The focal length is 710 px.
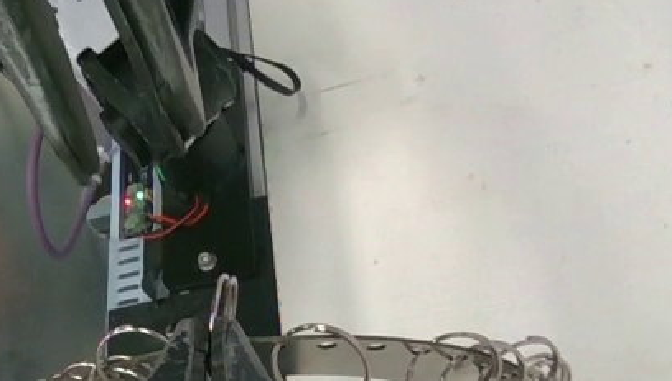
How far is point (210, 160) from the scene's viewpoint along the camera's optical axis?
519mm

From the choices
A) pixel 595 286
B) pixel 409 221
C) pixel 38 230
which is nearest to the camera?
pixel 595 286

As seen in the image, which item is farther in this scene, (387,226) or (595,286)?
(387,226)

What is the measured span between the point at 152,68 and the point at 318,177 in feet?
1.28

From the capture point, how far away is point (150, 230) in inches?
20.66

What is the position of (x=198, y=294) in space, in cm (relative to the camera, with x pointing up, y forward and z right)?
(-7.2, 48.5, -9.6)

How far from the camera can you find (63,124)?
0.432 feet

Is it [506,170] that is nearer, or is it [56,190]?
[506,170]

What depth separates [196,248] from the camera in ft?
1.66

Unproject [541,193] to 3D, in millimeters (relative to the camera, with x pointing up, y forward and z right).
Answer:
(-3, 479, 127)

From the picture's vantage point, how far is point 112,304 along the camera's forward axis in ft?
1.63

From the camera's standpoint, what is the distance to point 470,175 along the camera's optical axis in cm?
49.7

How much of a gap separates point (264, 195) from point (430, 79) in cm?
14.8

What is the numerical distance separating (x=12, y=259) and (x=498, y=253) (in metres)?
0.37

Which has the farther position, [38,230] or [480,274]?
[38,230]

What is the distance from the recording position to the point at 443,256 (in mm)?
468

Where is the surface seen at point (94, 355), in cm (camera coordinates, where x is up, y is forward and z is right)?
(-11.6, 47.6, -17.0)

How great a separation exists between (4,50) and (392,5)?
19.48 inches

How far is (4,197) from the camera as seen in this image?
573mm

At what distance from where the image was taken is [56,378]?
17.67 inches

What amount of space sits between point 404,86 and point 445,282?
0.16m

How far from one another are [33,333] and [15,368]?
0.093 feet

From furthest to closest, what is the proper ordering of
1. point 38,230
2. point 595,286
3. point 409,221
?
point 38,230 → point 409,221 → point 595,286
